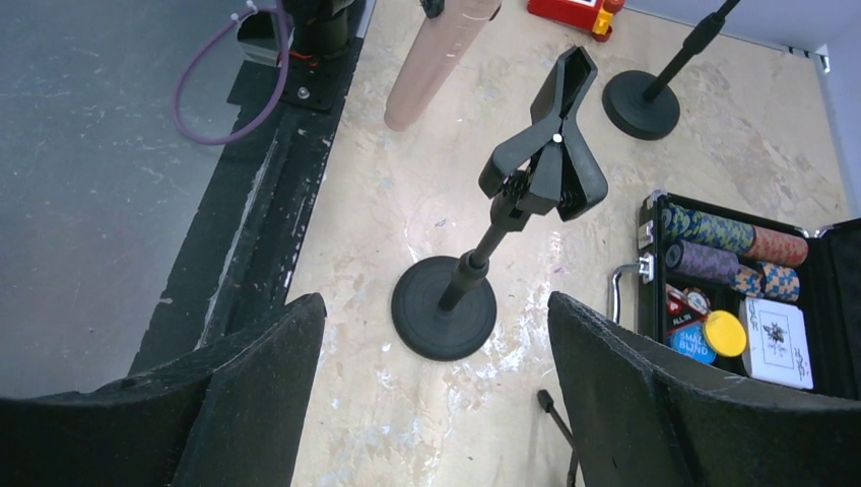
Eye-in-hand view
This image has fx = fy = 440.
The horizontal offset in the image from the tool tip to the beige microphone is 0.9cm right.
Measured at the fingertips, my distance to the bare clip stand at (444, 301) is 28.2cm.
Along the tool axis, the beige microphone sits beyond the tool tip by 19.4cm.
